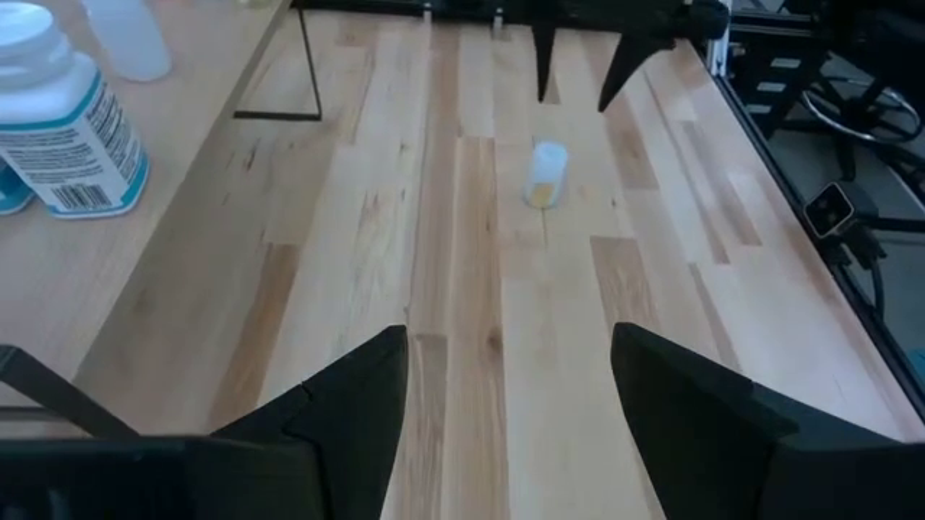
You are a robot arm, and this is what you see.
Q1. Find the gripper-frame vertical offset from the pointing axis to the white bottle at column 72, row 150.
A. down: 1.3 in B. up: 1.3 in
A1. B

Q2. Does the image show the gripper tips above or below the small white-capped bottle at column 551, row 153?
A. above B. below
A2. B

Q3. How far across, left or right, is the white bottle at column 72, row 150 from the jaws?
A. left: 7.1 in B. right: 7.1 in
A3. A

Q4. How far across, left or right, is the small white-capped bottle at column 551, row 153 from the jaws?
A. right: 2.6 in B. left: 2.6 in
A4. A

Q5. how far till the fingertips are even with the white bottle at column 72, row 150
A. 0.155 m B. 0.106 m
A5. B

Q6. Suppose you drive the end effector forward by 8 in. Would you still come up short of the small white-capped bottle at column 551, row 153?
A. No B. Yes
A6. B

